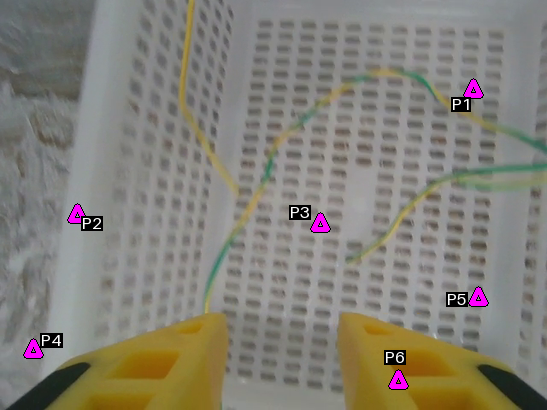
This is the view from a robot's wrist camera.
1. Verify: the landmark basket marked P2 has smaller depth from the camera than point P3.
yes
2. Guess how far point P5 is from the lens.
about 21.3cm
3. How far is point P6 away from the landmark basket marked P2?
about 13.3cm
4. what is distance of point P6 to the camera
about 5.9cm
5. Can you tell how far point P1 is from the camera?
about 22.1cm
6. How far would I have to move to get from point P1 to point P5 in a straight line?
about 13.7cm
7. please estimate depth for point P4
about 25.3cm
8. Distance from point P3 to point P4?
about 23.8cm
